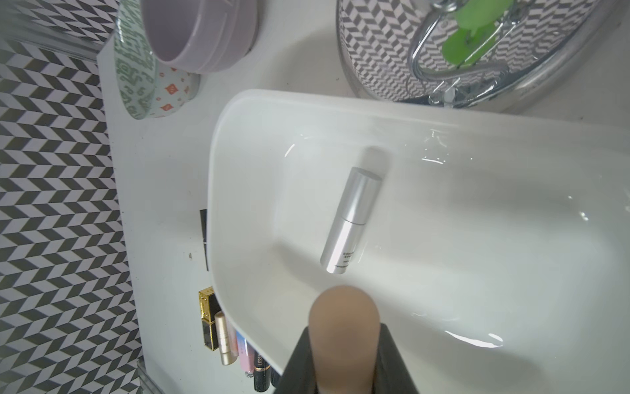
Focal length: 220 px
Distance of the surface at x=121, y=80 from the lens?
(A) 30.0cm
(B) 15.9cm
(A) 30.0cm

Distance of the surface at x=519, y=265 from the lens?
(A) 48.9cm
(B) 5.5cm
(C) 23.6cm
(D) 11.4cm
(D) 11.4cm

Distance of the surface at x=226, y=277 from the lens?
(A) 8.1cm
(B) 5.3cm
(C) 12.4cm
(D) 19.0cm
(D) 19.0cm

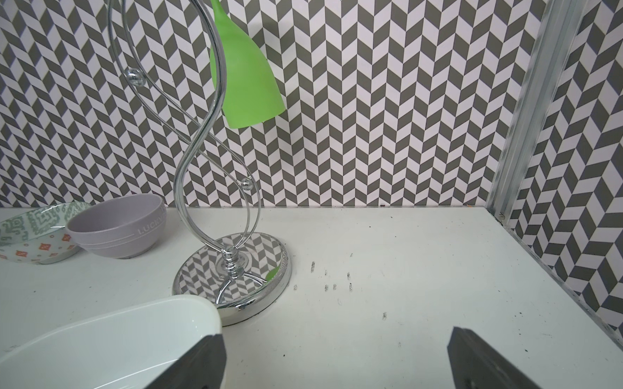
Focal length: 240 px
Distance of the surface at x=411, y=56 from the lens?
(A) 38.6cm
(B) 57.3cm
(A) 38.6cm

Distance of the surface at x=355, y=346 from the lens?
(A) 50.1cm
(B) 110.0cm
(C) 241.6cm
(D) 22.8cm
(D) 22.8cm

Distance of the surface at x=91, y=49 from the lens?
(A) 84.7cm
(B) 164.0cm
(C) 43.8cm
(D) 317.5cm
(C) 43.8cm

